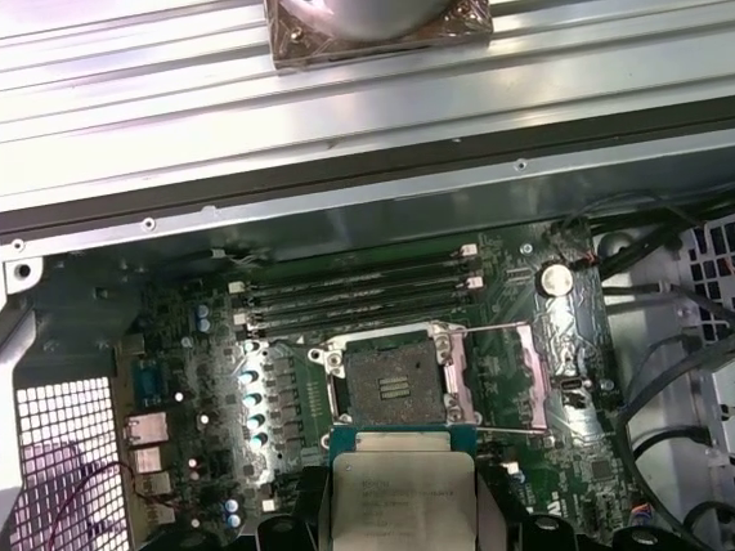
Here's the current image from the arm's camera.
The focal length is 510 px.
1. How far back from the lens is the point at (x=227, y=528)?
Approximately 316 millimeters
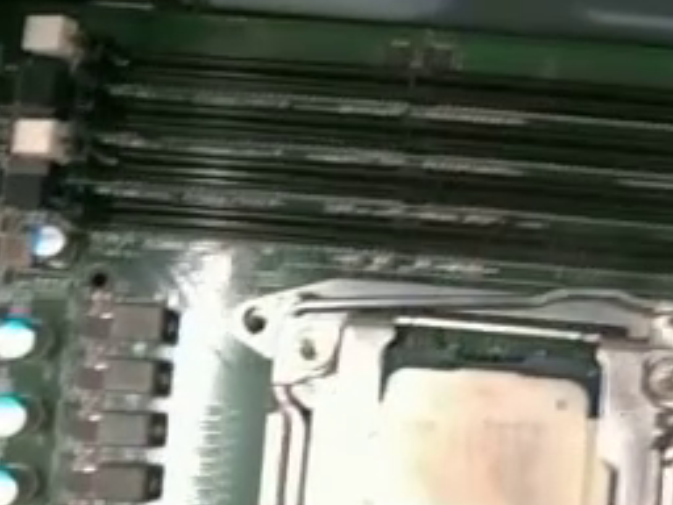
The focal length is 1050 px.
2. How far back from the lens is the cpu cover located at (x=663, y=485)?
Approximately 189 millimeters
